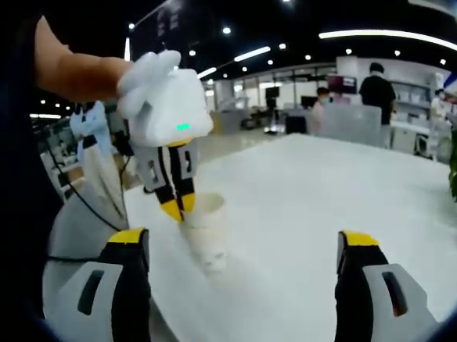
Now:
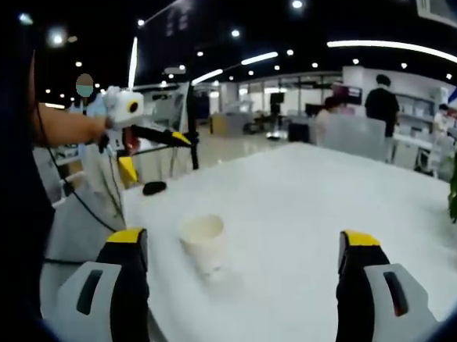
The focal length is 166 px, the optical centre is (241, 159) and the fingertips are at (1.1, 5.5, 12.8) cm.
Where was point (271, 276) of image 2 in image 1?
[274, 268]
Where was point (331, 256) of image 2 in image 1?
[331, 249]
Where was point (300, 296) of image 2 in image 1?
[303, 287]
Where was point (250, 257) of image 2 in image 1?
[252, 248]
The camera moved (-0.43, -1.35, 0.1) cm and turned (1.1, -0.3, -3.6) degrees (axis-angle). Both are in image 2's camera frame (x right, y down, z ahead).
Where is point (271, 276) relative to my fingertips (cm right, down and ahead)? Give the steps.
Same point in image 1: (274, 268)
Lens distortion: too large to triangulate
Depth by eye ≈ 23.8 cm
Right of the camera ≈ 5.5 cm
Down from the camera ≈ 21.0 cm
From the fingertips = (right, down, depth) - fingertips = (5.5, 21.0, 23.8) - (1.1, 5.5, 12.8) = (4.4, 15.5, 11.0) cm
Is that point where the fingertips would close? no
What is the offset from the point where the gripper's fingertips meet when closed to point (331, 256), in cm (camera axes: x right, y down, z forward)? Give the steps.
Same point in image 1: (331, 249)
Lens distortion: too large to triangulate
Depth by eye ≈ 26.0 cm
Right of the camera ≈ 18.5 cm
Down from the camera ≈ 19.9 cm
From the fingertips = (right, down, depth) - fingertips = (18.5, 19.9, 26.0) - (1.1, 5.5, 12.8) = (17.4, 14.4, 13.2) cm
Is that point where the fingertips would close? no
